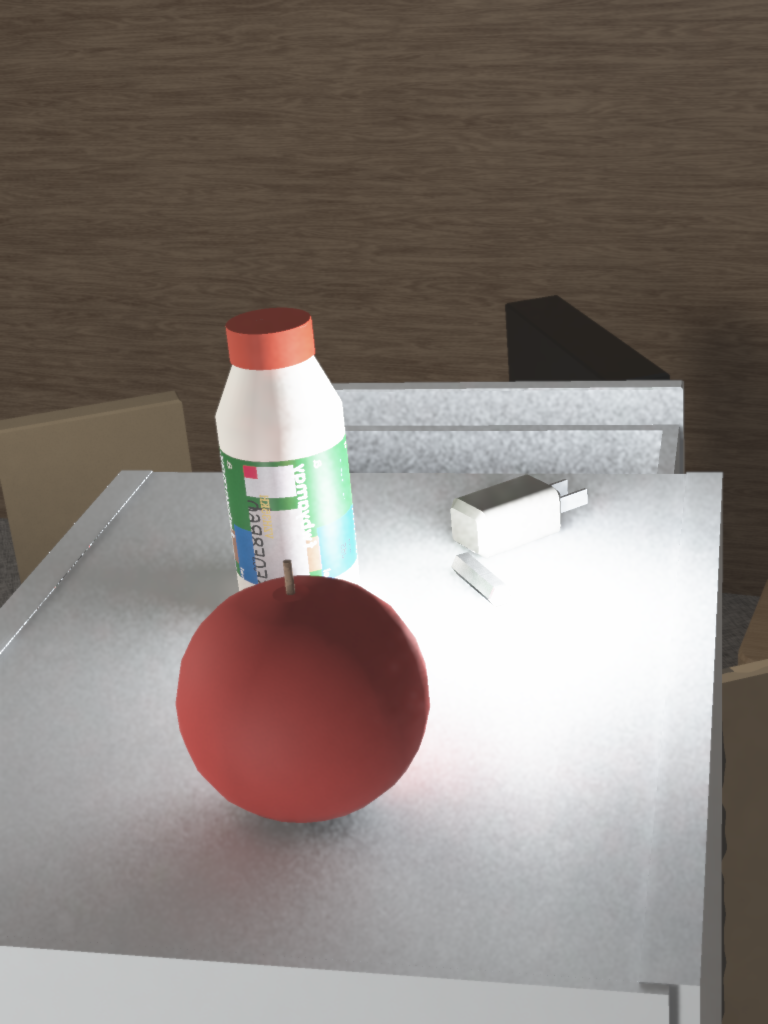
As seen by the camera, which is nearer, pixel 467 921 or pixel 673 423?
pixel 467 921

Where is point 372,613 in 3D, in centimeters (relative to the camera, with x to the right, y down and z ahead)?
(-0.3, 2.9, 45.7)

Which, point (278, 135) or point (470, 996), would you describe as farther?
point (278, 135)

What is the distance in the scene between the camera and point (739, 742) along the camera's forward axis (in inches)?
52.50

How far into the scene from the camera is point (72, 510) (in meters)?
2.535

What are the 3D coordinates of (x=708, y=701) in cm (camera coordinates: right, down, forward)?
(10.4, 6.1, 51.6)

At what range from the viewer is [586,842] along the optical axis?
0.454 metres

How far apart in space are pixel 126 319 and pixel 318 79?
0.849 m

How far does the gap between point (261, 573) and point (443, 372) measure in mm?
3279

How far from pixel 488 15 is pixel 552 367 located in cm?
108.0

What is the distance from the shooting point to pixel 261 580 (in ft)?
1.917

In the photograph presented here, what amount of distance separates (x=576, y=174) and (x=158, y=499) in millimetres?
2946

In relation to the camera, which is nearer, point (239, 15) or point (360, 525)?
point (360, 525)

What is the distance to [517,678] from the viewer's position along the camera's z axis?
540 millimetres

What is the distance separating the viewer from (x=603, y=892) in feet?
1.423

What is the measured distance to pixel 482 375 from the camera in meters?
3.801

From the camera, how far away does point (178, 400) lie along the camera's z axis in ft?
8.256
